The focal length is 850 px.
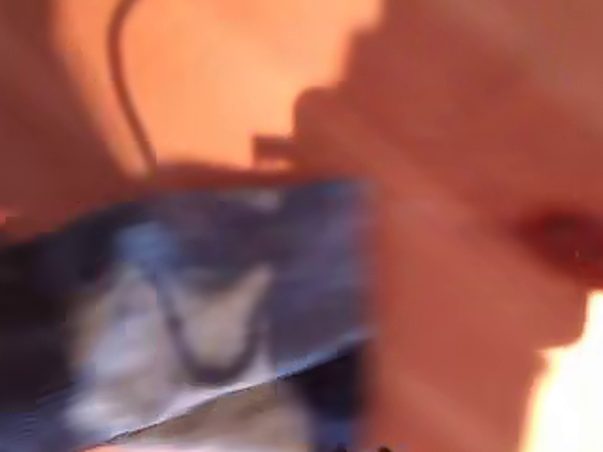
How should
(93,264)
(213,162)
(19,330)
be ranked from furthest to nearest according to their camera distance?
(213,162), (93,264), (19,330)

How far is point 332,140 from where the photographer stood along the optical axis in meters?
0.246

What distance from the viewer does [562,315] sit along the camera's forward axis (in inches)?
9.13

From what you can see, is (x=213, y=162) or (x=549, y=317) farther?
(x=213, y=162)

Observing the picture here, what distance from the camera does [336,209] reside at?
0.244m

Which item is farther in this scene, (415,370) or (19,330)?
(415,370)

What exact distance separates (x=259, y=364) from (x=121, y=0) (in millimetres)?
114

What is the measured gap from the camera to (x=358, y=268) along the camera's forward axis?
0.245 meters

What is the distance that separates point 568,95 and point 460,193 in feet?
0.124

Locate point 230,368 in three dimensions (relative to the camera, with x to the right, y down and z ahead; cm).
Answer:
(-1.9, 3.9, 23.1)

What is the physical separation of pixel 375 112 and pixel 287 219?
0.127 feet

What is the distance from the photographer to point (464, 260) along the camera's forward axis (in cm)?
23.8

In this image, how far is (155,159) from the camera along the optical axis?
0.263 m

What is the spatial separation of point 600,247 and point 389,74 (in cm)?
7.4

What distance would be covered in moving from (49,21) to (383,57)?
10.3 cm

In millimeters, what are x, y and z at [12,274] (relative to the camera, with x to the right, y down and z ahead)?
(-61, 10, 185)

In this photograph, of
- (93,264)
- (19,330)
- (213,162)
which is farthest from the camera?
(213,162)

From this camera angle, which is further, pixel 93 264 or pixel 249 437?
pixel 249 437

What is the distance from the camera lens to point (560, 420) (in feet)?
0.773

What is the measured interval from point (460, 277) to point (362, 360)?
0.039 meters

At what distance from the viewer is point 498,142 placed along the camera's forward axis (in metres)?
0.231

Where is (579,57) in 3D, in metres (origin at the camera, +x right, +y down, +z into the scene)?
(0.072, -0.044, 0.222)

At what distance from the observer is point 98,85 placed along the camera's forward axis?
0.871ft
